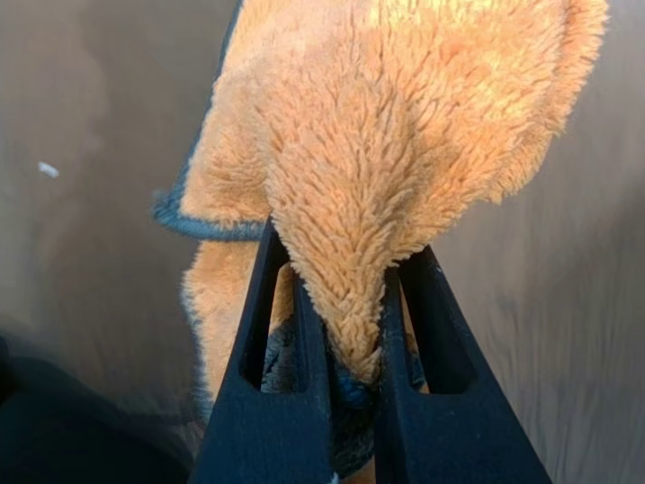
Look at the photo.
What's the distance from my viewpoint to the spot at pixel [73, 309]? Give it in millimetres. The spot at pixel [73, 309] sits about 493 millimetres away.
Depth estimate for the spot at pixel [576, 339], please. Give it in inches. I'd say 20.6 inches.
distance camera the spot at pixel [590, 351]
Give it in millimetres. That's 528 millimetres.
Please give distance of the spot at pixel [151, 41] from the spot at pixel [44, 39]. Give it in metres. Somewhere around 0.077 metres.
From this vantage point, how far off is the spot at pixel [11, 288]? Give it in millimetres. Somewhere near 481 millimetres.
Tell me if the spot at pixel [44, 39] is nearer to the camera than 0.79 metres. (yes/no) Yes
